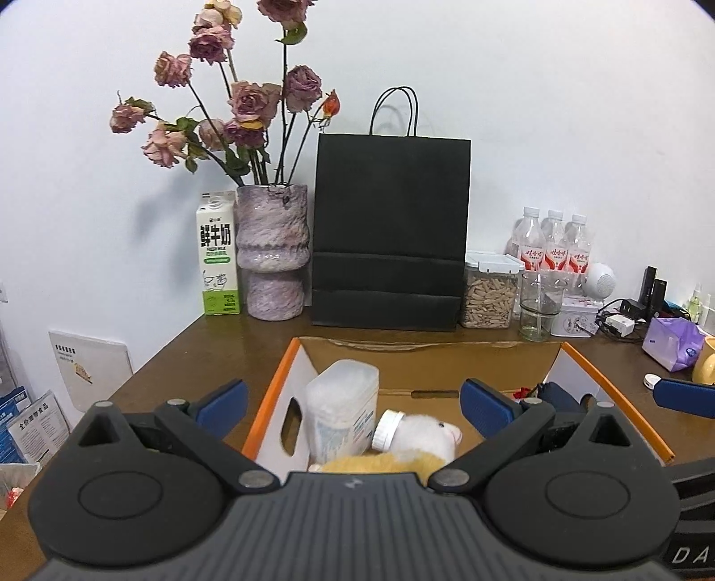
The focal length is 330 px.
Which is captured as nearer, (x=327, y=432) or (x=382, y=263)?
(x=327, y=432)

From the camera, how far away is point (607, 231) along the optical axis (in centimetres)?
59.5

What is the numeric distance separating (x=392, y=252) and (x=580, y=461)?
499 millimetres

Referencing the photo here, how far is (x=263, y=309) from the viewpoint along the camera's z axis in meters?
0.585

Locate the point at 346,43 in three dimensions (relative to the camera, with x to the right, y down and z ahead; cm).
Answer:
(-1.7, -50.5, 52.0)

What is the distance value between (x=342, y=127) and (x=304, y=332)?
0.389 metres

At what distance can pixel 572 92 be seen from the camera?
50.4 cm

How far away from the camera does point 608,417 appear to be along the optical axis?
73 millimetres

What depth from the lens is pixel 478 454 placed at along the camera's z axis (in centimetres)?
6.7

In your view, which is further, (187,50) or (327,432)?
(187,50)

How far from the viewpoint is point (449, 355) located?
0.366 m

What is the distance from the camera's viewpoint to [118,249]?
0.687 meters

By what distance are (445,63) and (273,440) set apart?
2.239ft

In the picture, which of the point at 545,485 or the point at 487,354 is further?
the point at 487,354

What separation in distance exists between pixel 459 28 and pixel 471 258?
0.484m

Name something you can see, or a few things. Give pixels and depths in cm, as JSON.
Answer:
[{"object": "translucent plastic container", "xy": [344, 402], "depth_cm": 24.9}, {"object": "small white-capped bottle", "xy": [387, 429], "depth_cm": 26.1}, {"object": "black paper bag", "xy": [389, 233], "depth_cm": 53.3}, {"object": "orange-rimmed cardboard box", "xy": [273, 389], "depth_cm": 26.5}, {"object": "milk carton", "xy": [218, 255], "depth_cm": 57.4}, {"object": "seed jar", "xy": [489, 291], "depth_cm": 55.0}]

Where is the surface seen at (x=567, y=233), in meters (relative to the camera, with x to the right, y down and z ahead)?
(0.449, -0.138, 0.593)

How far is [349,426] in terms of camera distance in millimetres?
244
